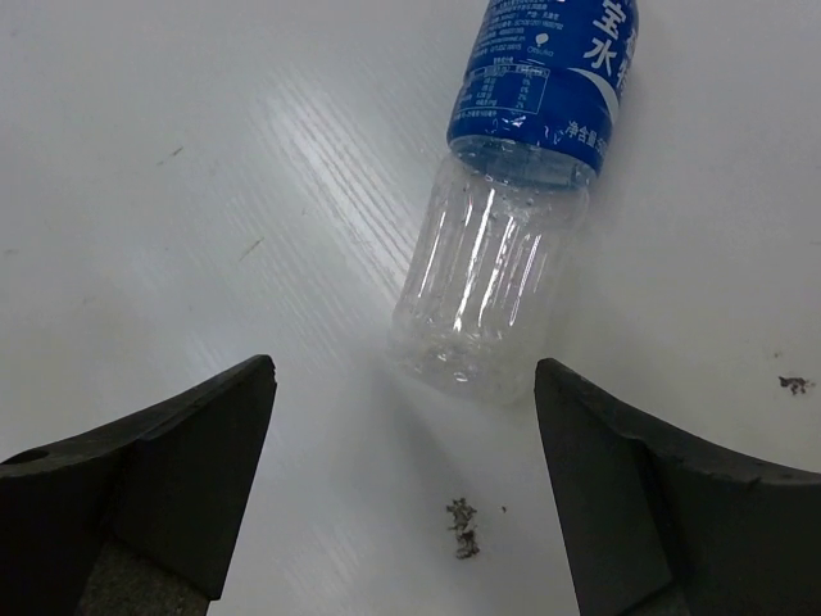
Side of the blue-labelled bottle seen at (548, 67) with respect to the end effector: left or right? right
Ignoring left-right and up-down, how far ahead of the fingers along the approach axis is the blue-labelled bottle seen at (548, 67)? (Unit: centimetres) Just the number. 9.6
